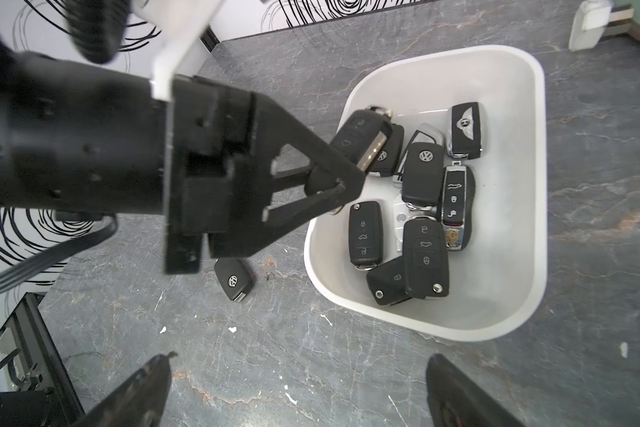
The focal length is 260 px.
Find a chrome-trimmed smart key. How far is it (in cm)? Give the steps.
Pixel: (458, 189)
Opposite edges: (454, 250), (460, 161)
Size in the image = √((460 − 454)² + (250 − 161)²) = 89 px
True size ≈ 8.2 cm
Depth = focal length × true size ÷ size in the image = 260 × 8.2 ÷ 89 = 24.0 cm
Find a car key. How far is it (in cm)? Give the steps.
Pixel: (424, 246)
Opposite edges: (423, 216), (427, 298)
Size in the image = √((427 − 423)² + (298 − 216)²) = 82 px
True size ≈ 6.8 cm
Depth = focal length × true size ÷ size in the image = 260 × 6.8 ÷ 82 = 21.6 cm
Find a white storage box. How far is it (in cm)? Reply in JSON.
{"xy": [495, 75], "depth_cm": 24.8}
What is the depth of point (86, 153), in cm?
9.0
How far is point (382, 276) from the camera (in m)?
0.240
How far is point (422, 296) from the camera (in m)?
0.208
